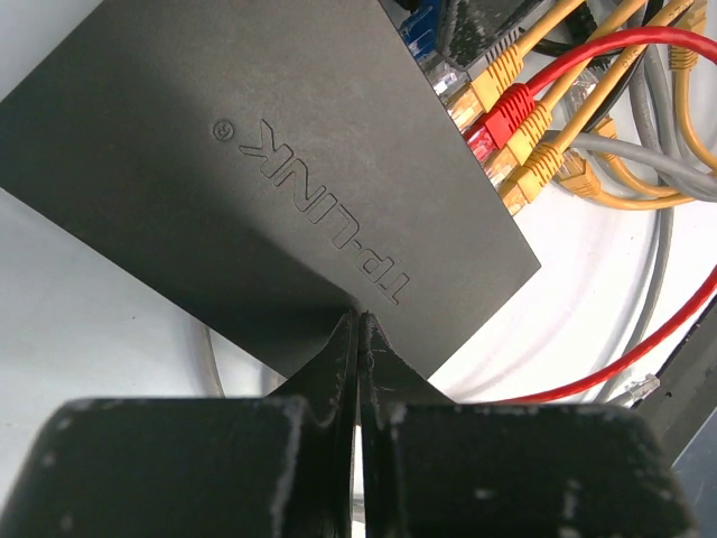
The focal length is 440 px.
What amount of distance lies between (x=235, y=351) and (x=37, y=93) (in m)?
0.110

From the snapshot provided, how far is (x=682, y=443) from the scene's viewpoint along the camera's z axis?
1.340 feet

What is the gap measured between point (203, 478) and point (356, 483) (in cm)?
4.9

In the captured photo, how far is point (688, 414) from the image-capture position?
39.3cm

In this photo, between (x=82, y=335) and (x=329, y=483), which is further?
(x=82, y=335)

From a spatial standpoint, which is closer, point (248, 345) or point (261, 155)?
point (261, 155)

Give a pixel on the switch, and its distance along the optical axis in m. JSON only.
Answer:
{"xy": [269, 146], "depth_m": 0.122}

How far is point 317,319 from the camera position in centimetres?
15.0

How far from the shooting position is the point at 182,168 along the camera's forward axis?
0.377 feet

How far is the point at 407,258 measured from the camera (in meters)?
0.156

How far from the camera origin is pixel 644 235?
27.4 cm

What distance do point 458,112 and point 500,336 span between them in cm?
13.7

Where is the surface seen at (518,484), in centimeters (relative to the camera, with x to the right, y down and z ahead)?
(1.1, 1.5, 3.1)

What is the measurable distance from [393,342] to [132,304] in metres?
0.095

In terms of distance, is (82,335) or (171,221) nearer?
(171,221)

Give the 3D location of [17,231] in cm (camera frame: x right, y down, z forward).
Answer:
(-10.5, -1.3, 13.2)

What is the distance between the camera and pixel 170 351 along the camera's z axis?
0.165m

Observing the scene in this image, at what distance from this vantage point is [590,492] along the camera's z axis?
3.0cm
